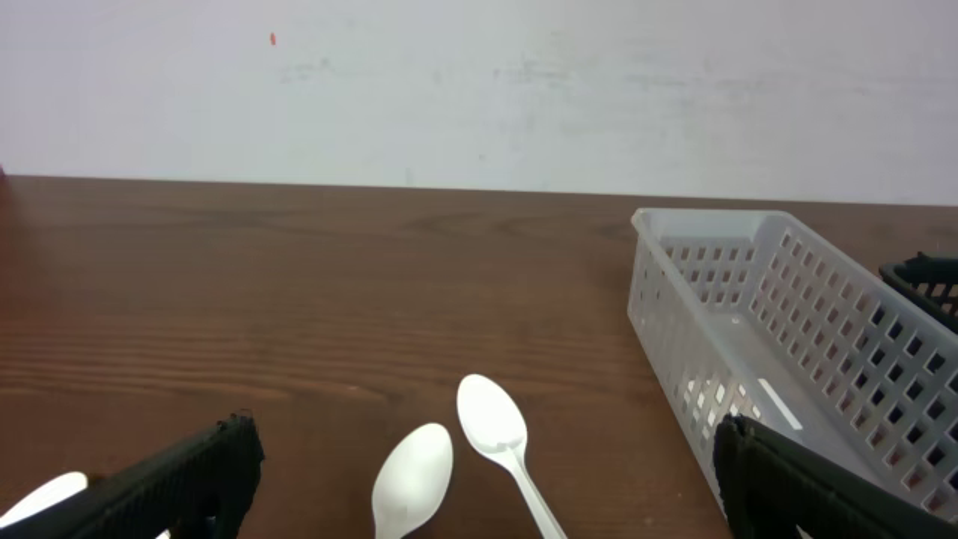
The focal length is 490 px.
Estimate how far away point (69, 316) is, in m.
0.37
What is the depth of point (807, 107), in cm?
55.9
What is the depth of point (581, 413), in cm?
31.3
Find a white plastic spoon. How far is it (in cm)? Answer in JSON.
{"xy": [410, 485], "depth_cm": 25.3}
